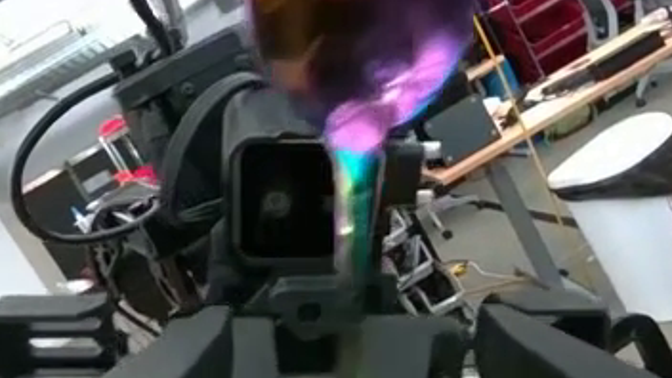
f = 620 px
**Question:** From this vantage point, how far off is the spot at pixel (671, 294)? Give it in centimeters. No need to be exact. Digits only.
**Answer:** 214

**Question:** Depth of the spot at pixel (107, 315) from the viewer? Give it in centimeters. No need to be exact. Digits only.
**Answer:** 18

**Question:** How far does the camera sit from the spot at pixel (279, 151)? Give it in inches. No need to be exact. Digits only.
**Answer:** 8

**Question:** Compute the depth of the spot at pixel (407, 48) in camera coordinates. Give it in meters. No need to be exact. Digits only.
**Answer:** 0.10

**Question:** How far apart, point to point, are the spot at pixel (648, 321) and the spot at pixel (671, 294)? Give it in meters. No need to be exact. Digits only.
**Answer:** 1.64

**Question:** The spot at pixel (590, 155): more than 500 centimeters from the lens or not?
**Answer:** No

